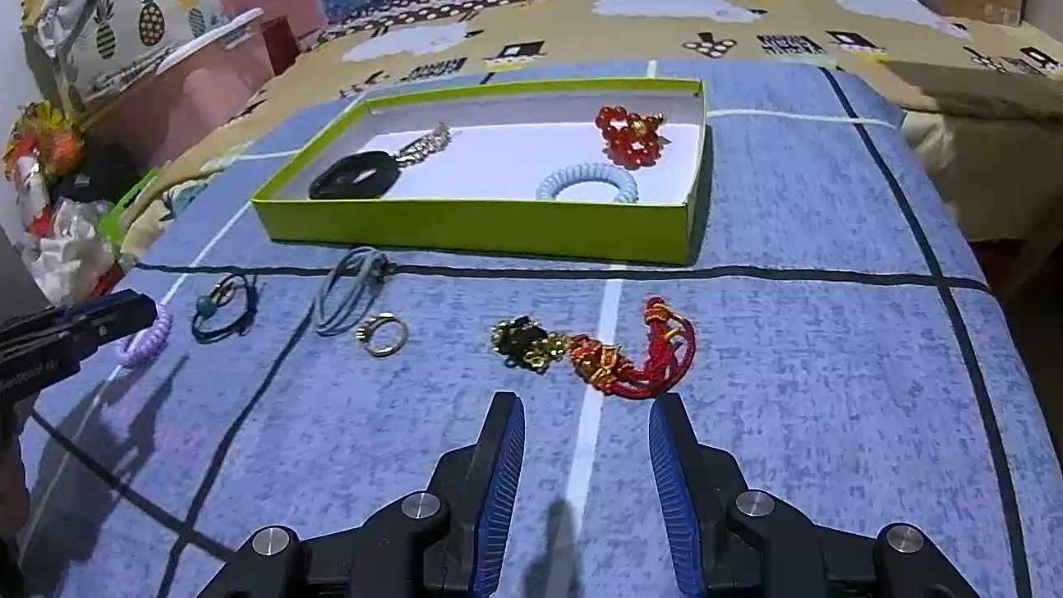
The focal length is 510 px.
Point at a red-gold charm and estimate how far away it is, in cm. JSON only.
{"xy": [621, 366], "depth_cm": 18.7}
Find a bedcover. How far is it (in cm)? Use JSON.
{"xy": [793, 388], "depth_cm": 17.3}
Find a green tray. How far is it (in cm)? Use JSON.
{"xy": [472, 230], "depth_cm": 24.5}
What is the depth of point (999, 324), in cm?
17.4
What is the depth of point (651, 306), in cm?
19.6
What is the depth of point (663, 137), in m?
0.321
